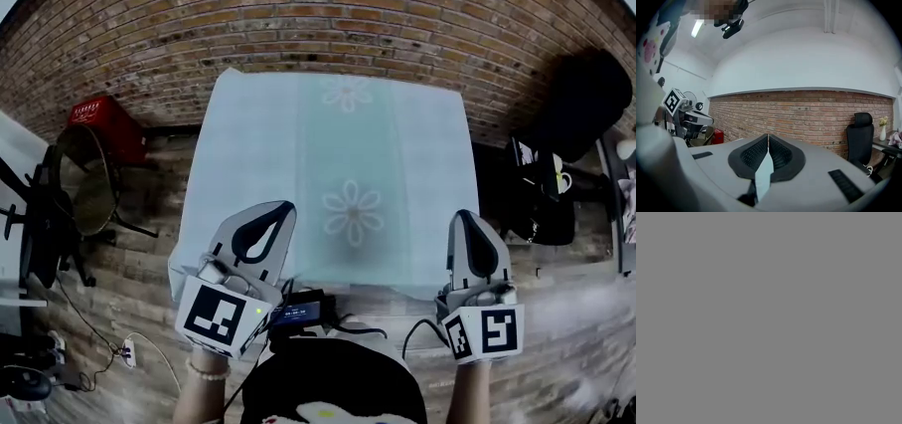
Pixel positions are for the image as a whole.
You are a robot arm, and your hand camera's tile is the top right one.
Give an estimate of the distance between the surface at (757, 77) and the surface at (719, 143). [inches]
65.1 in
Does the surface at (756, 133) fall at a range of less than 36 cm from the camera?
no
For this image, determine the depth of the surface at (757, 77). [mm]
913 mm
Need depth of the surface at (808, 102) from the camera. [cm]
70.5 cm
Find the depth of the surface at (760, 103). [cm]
96.8 cm
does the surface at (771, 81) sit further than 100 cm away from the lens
no
